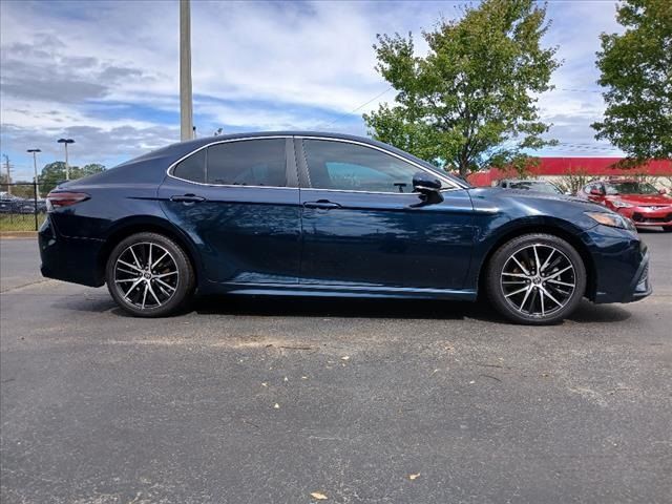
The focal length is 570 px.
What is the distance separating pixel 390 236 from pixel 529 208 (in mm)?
1104

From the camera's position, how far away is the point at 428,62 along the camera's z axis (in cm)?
1900

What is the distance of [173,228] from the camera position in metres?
4.65

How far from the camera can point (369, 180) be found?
181 inches

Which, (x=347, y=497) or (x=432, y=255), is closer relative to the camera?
(x=347, y=497)

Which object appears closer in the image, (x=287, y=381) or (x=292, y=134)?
(x=287, y=381)

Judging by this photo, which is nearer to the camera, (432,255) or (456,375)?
(456,375)

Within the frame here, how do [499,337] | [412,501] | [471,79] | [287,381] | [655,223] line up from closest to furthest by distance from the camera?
[412,501]
[287,381]
[499,337]
[655,223]
[471,79]

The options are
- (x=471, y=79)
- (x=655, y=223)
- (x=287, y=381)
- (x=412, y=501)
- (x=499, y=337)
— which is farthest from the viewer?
(x=471, y=79)

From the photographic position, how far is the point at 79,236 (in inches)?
188

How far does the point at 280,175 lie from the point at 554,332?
248cm

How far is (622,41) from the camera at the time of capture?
764 inches

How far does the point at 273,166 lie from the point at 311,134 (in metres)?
0.42

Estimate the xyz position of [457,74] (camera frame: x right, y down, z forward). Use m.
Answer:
(4.03, -5.92, 19.00)

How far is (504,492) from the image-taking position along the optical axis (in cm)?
231

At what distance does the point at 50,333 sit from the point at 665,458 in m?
4.22

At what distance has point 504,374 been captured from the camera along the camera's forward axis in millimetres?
3504

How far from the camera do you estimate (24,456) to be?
266 cm

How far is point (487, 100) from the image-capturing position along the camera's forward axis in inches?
740

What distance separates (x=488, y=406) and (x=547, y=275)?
5.86ft

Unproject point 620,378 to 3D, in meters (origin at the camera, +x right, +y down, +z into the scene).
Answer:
(1.70, 0.76, 3.42)

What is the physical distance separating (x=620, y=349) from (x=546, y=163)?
48.9 m

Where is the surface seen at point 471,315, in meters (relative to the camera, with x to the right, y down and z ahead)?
(1.16, 0.54, 4.87)
